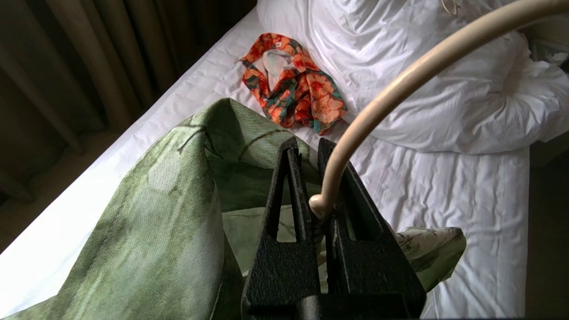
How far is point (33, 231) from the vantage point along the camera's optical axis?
0.722 meters

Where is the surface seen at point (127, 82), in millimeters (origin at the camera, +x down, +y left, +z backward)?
(-402, 814, -1574)

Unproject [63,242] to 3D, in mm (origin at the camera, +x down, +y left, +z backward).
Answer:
(195, 523, -715)

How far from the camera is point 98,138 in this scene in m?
1.679

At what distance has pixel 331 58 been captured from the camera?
96.0 centimetres

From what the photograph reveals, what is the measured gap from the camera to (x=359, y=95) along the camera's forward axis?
92.0 centimetres

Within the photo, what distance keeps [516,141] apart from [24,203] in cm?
199.7

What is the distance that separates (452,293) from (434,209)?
225mm

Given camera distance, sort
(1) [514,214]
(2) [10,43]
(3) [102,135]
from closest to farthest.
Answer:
1. (1) [514,214]
2. (2) [10,43]
3. (3) [102,135]

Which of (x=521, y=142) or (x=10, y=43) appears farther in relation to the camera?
(x=10, y=43)

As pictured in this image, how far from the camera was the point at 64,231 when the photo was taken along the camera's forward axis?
0.730 metres

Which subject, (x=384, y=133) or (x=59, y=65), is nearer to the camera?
(x=384, y=133)

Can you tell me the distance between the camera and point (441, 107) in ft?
2.832

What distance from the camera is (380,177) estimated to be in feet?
2.934

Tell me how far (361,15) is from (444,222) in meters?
0.617

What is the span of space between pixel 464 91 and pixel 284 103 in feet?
1.698

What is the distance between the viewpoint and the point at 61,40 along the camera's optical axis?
141.7cm
